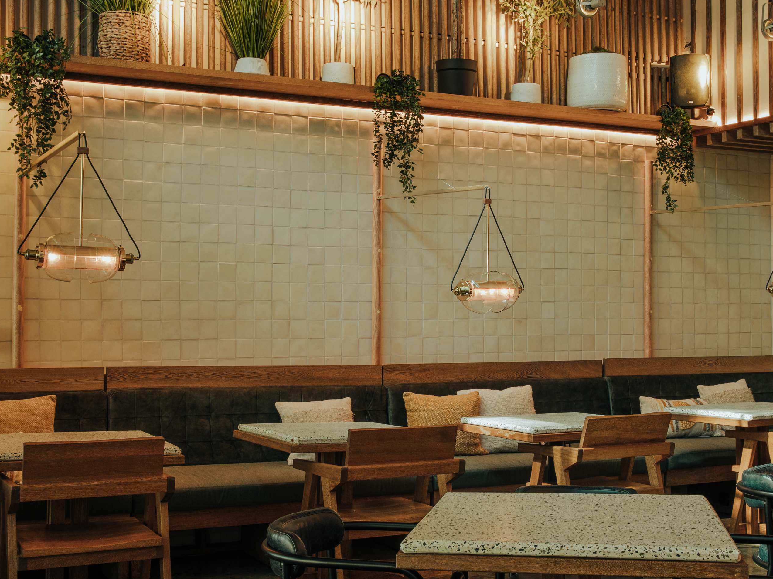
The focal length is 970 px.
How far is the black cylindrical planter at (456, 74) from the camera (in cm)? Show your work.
Endpoints: (436, 76), (476, 76)
True size ≈ 28.4 cm
Size in pixels = 476 − 436 = 40 px
Distance = focal length × true size ÷ size in pixels = 970 × 28.4 ÷ 40 = 688.7 cm
